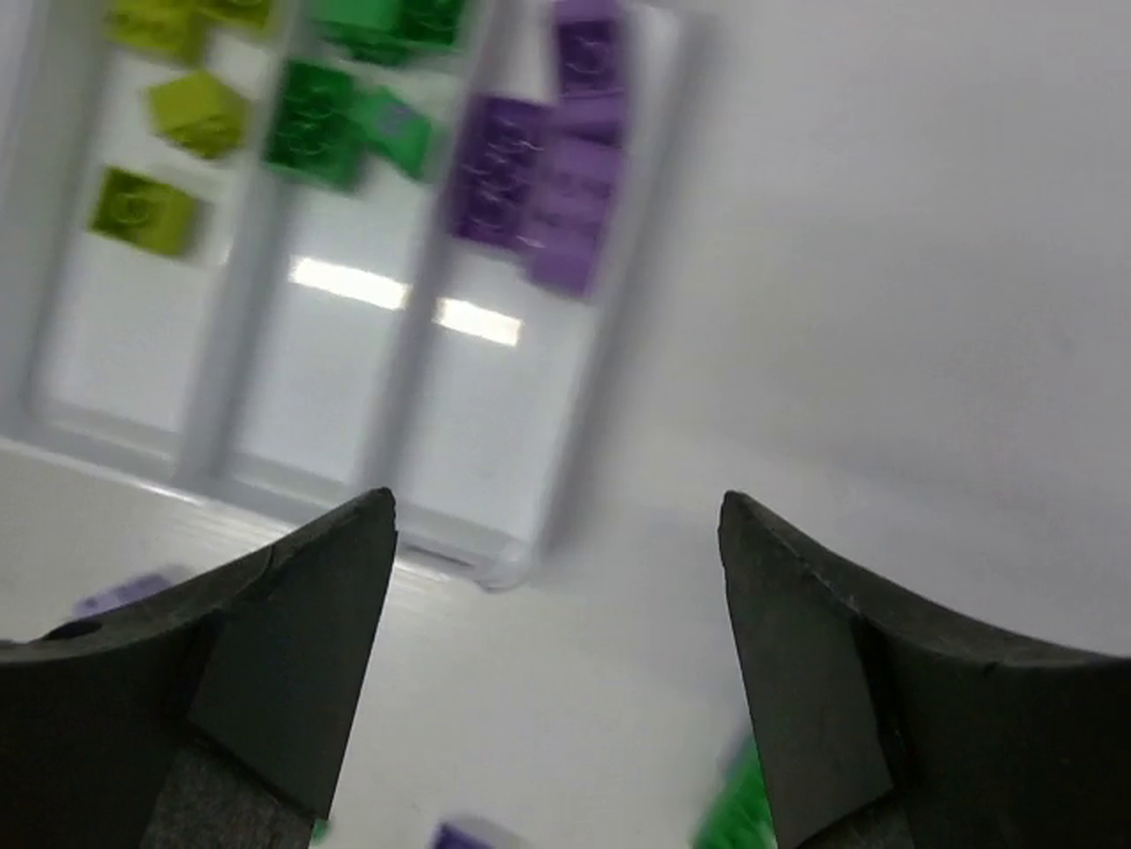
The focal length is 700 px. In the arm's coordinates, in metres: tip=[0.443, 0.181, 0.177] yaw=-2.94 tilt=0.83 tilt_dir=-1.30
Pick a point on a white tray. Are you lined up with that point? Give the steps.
White tray: pixel (532, 554)
Where the gripper would land, going straight down: (597, 445)
Offset right in the picture: about -0.029 m
Offset up in the picture: about -0.049 m
Picture right, in the arm's axes = (cos(yaw), sin(yaw)) = (cos(-2.94), sin(-2.94)) = (-0.980, -0.200)
Picture up, in the arm's axes = (-sin(yaw), cos(yaw)) = (0.200, -0.980)
Move = offset right * picture right + offset up * picture up = -0.029 * (-0.980, -0.200) + (-0.049) * (0.200, -0.980) = (0.019, 0.054) m
Target = tip + move = (0.443, 0.181) + (0.019, 0.054) = (0.462, 0.235) m
Distance to move = sqrt(0.019^2 + 0.054^2) = 0.057 m
Lined up (within 0.02 m)? 0.057 >= 0.02, so no
